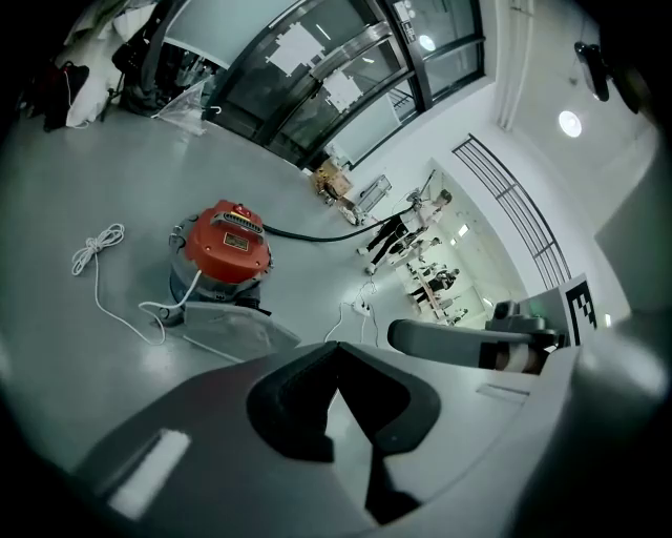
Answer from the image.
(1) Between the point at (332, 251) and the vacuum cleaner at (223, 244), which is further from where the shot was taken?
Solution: point at (332, 251)
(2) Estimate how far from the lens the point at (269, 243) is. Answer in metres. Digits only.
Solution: 1.06
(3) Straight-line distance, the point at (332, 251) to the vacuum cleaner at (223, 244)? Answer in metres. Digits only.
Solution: 1.46
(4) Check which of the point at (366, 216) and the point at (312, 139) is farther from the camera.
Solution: point at (366, 216)
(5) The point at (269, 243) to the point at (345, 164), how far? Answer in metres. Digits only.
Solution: 2.77
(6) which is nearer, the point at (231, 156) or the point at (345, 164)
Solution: point at (231, 156)
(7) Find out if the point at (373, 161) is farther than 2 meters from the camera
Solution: Yes
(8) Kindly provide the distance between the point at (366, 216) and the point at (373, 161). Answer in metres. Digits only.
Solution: 1.46
